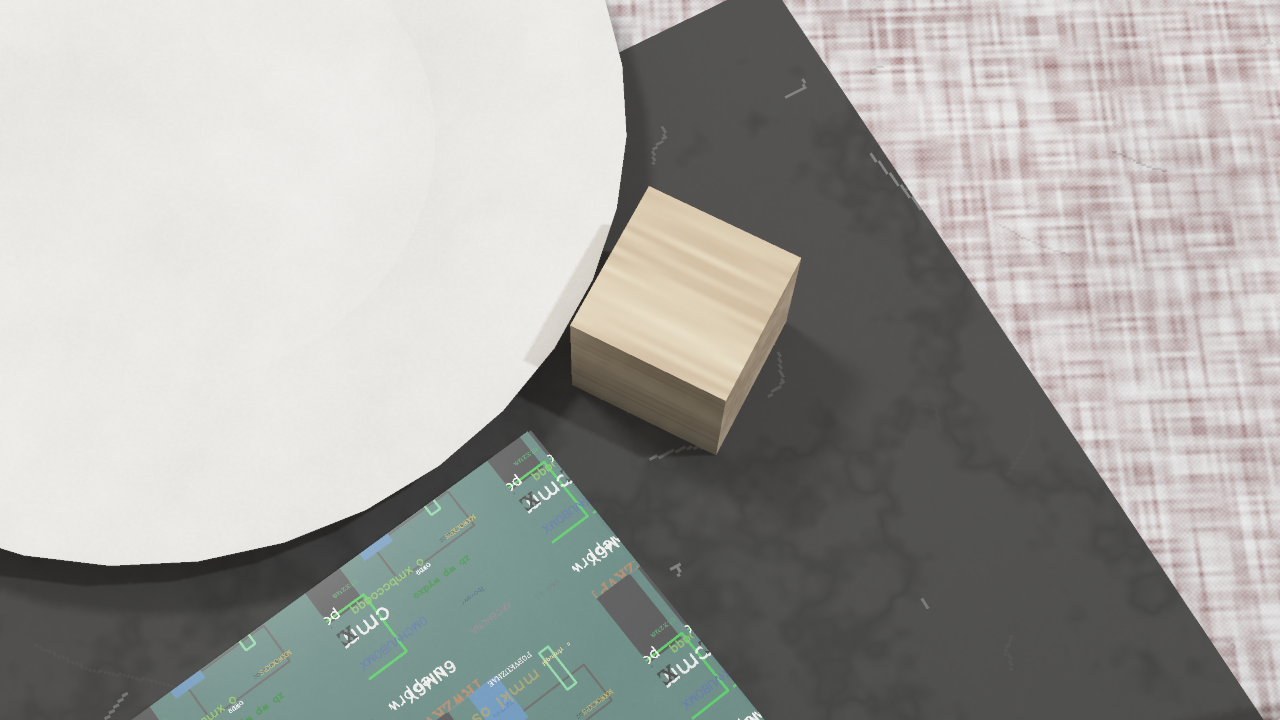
Measure the straight-line distance from the spot at pixel (1086, 149) to the cube at (682, 319). Report lengths in centimetres. Number only. 14.0
Measure the straight-line distance from the spot at pixel (1183, 569) to the spot at pixel (1063, 99). Report lengths in centimetres. Number only. 13.6
Measure the straight-line distance from the spot at pixel (1150, 604) to the spot at pixel (754, 279). Report lengths in centimetres. Number only. 13.1
